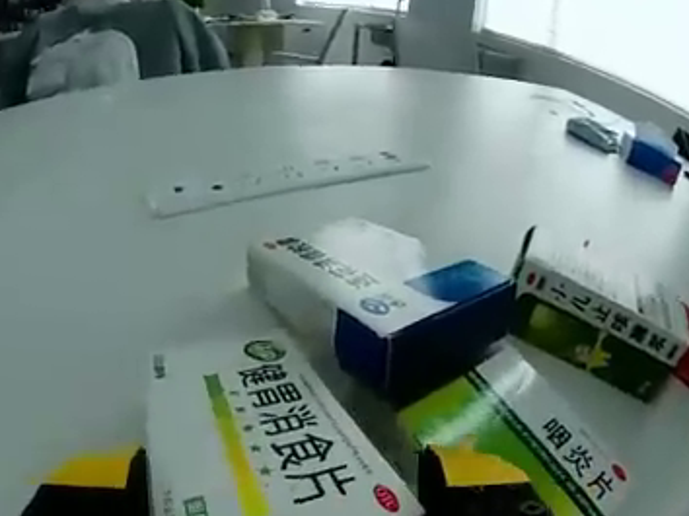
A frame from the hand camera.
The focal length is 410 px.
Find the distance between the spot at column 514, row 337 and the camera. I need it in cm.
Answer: Measured from the camera, the spot at column 514, row 337 is 23.7 centimetres away.
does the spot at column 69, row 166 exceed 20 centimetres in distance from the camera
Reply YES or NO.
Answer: YES
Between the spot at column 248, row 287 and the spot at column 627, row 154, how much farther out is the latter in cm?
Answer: The spot at column 627, row 154 is more remote from the camera than the spot at column 248, row 287 by 44.3 centimetres.
